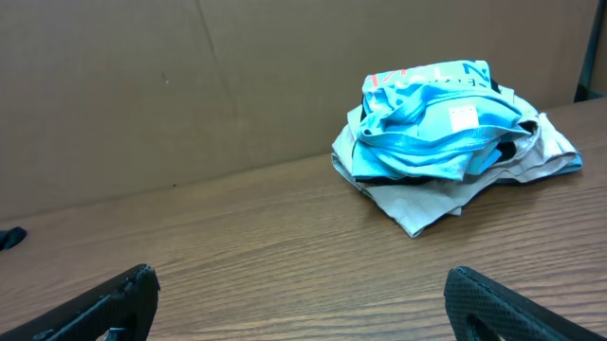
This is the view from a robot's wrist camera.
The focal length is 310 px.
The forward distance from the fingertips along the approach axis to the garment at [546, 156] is 27.0cm.
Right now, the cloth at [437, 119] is 29.4cm from the gripper tips.
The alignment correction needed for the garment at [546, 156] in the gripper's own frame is 29.4cm right and 6.8cm down.
